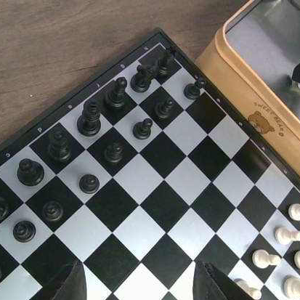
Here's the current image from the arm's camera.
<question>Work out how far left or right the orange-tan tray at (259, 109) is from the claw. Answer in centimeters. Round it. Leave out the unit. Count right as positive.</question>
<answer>+11</answer>
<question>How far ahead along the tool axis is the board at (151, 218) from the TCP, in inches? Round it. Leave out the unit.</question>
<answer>5</answer>
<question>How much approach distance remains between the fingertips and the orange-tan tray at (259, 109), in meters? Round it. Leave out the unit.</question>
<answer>0.20</answer>
